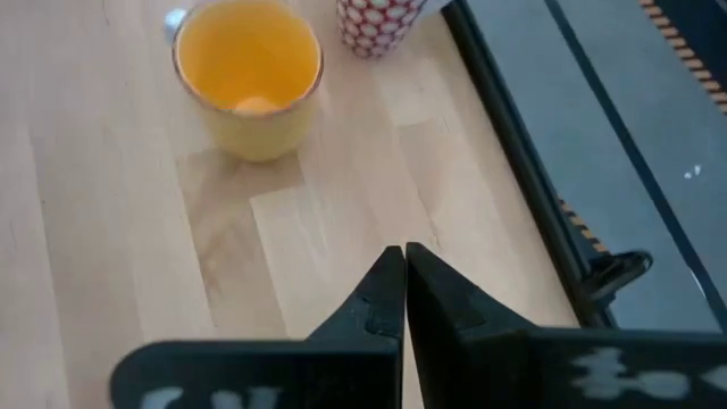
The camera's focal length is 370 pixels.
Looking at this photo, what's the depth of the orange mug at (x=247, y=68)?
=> 0.277 metres
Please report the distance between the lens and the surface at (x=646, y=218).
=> 1.406 metres
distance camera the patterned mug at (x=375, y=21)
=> 0.301 metres
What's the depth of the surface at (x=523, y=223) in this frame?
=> 0.338 metres
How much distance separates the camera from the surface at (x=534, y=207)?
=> 0.338 metres
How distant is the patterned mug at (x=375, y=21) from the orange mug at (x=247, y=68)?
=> 0.111 metres
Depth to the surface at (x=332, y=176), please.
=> 0.313 metres
